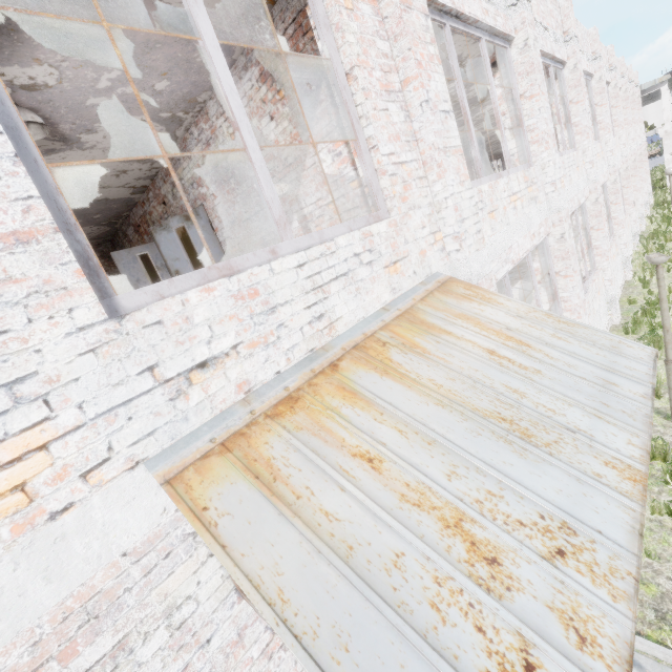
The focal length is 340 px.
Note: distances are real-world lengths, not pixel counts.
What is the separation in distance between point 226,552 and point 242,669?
117 centimetres

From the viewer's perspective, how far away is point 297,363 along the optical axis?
7.54 ft

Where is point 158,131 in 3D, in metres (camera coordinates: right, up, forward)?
(-2.76, 3.17, 5.21)

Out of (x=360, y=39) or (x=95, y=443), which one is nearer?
(x=95, y=443)

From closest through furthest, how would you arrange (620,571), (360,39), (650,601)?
(620,571) < (360,39) < (650,601)

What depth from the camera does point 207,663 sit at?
179 centimetres

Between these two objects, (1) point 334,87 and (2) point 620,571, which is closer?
(2) point 620,571

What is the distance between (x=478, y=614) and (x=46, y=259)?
2.24m

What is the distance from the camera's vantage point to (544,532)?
1.49 metres

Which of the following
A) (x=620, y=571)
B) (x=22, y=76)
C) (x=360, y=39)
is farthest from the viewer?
(x=22, y=76)

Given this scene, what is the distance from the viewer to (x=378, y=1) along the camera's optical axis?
3.22m

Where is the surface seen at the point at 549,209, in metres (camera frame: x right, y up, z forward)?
(4.30, 2.55, 6.76)

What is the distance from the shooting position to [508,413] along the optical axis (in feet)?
6.71

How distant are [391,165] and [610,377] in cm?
252

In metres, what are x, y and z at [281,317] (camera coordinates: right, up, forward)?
(-0.36, 0.12, 2.25)

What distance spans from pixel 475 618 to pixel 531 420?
3.78ft

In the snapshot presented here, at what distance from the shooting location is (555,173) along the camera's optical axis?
6.54 m

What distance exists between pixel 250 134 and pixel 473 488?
256 centimetres

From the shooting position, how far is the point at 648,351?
2.66 metres

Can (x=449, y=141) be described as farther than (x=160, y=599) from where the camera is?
Yes

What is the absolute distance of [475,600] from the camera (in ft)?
4.17

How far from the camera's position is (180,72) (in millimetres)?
4082

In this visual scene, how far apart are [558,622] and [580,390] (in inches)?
58.1
